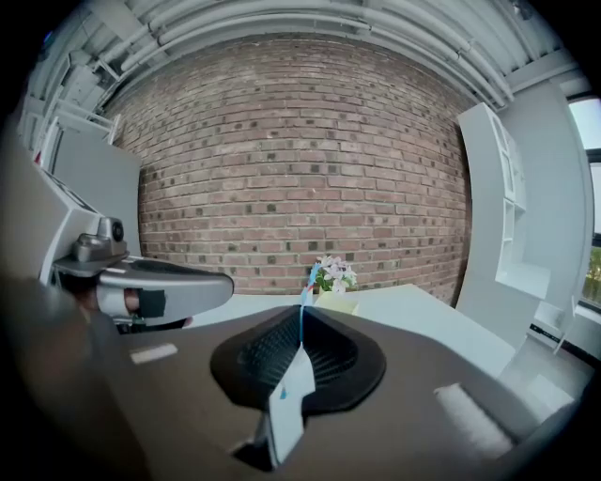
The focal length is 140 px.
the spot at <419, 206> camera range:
630 millimeters.
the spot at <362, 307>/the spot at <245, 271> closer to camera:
The spot at <362, 307>.
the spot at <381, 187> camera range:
609 millimeters.
